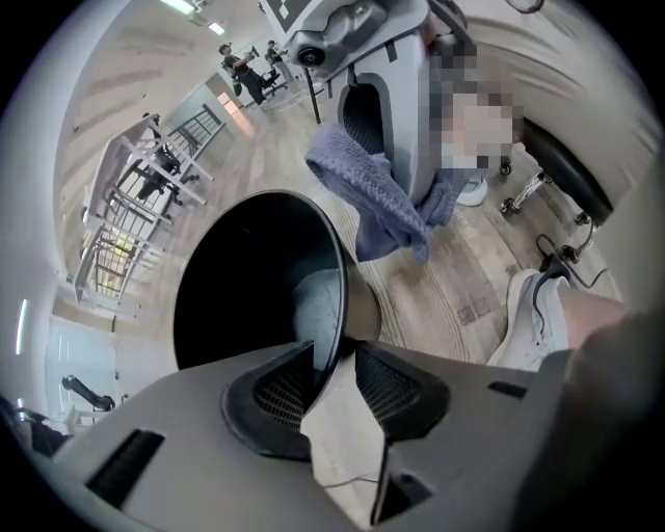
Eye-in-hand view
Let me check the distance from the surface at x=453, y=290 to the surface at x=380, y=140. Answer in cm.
29.6
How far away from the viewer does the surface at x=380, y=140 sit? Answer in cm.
10.2
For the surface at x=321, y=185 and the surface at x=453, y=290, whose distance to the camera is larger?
surface at x=321, y=185
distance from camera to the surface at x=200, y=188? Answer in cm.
113.2
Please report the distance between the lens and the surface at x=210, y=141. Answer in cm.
227.7
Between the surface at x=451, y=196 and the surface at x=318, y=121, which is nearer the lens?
surface at x=451, y=196
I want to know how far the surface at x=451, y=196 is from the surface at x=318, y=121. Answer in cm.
103.9
